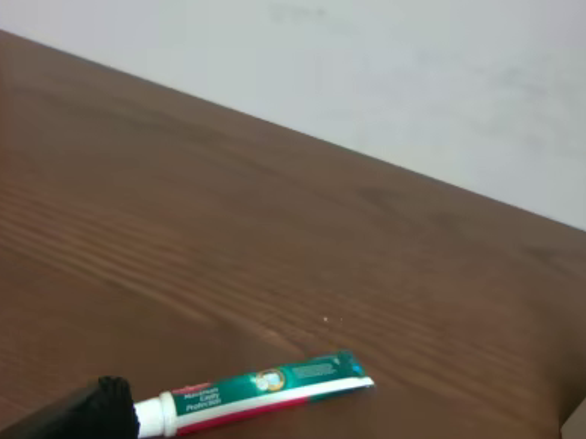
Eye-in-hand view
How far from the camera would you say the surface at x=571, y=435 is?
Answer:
279 mm
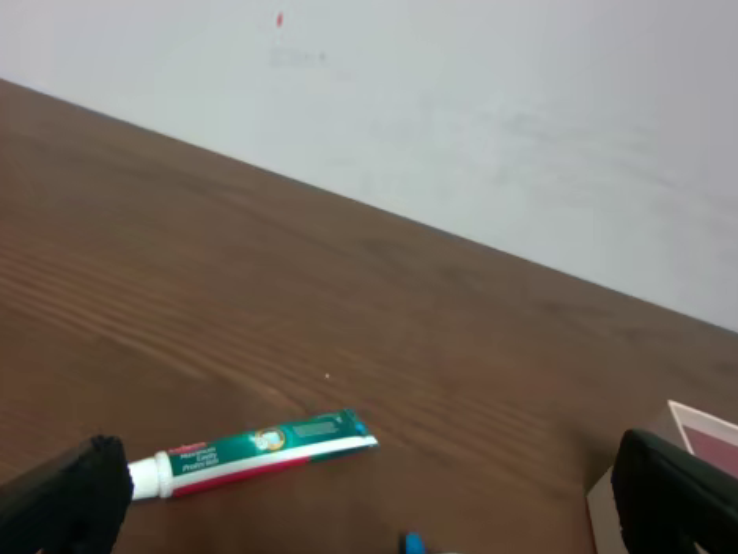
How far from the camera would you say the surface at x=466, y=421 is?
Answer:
359 mm
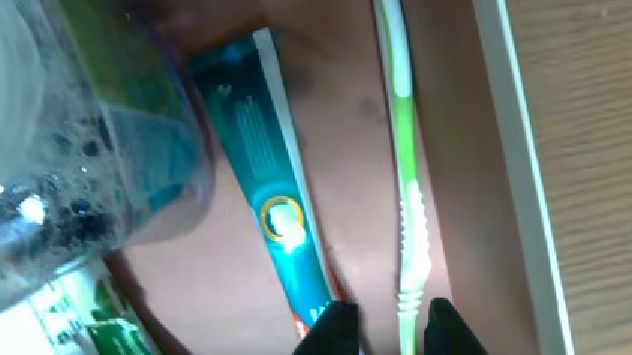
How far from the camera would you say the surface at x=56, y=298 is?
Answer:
160 mm
